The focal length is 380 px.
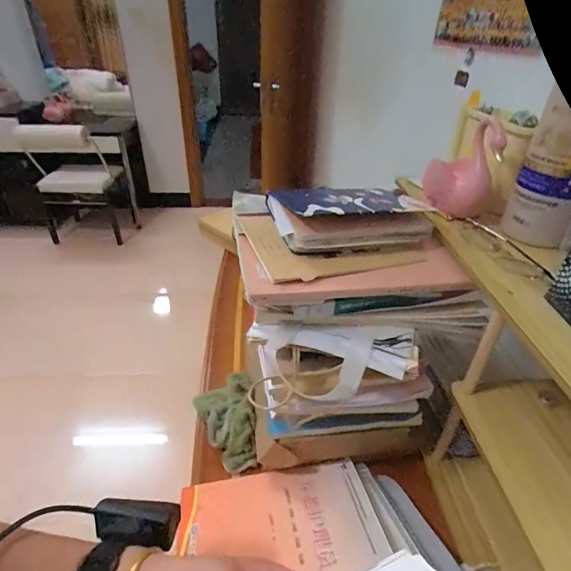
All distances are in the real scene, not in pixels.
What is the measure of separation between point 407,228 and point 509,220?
0.148 metres

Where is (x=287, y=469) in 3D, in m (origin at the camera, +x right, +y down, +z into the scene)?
(0.002, 0.256, 0.527)

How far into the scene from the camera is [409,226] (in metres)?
0.488

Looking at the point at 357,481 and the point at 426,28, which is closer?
the point at 357,481

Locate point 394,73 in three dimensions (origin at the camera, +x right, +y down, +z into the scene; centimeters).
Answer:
(30.4, -58.9, 105.6)

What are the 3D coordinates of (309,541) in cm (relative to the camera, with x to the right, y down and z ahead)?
(2.8, 29.5, 43.7)

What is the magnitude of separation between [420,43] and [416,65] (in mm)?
56

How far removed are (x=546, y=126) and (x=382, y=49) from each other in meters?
0.685

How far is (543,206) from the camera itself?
1.558ft

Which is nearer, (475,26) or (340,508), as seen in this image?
(340,508)

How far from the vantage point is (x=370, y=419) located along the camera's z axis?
0.507 m

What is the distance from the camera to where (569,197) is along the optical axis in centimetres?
45.3

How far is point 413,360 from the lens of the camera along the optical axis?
1.417 feet

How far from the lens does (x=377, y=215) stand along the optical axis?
1.534 ft

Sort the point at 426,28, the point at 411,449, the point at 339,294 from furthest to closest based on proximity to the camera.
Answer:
the point at 426,28 > the point at 411,449 > the point at 339,294

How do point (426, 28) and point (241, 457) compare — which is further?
point (426, 28)

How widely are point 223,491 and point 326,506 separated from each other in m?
0.137

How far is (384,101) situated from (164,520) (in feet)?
3.801

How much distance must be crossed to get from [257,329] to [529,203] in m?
0.383

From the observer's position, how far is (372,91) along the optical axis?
3.518 feet

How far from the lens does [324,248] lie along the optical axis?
0.463 metres

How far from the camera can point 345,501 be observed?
0.484m

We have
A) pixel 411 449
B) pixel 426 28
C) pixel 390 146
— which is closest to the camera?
pixel 411 449
